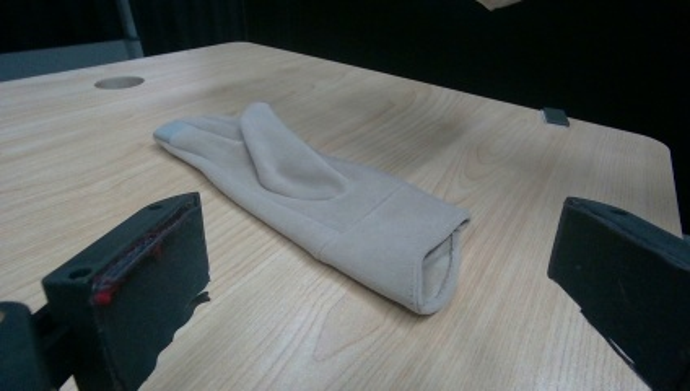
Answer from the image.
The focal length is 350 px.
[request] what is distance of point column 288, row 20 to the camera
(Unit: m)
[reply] around 0.709 m
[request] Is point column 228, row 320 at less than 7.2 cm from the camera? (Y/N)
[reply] N
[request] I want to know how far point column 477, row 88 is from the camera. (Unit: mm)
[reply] around 489 mm
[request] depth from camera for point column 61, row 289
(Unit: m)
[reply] around 0.057 m
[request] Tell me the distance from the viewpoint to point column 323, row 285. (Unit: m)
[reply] around 0.169 m
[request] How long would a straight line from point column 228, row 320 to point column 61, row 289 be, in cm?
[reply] around 10.1 cm
